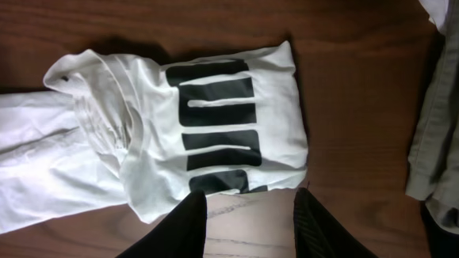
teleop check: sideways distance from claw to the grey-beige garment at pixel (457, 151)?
21.3 centimetres to the right
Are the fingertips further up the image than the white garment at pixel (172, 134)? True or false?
false
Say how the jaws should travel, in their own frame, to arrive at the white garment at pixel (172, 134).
8.6 centimetres to the left, 6.5 centimetres down, 17.4 centimetres forward
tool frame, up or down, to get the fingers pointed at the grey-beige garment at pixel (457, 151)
down
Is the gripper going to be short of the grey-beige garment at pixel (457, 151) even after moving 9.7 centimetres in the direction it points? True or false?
true
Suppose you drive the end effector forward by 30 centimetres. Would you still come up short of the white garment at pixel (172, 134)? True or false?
false
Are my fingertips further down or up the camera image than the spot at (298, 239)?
up
